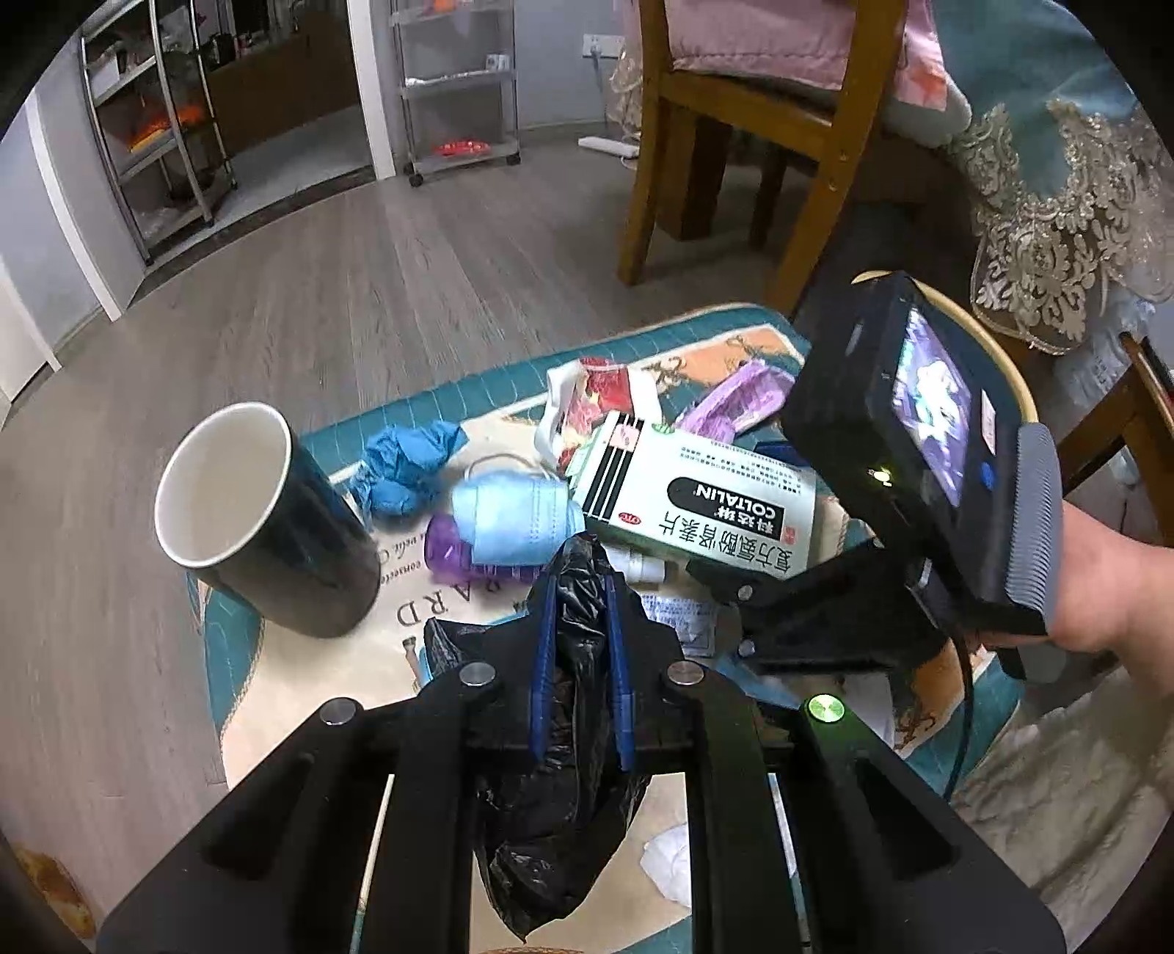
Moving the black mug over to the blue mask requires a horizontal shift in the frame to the right.
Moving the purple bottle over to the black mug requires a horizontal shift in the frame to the left.
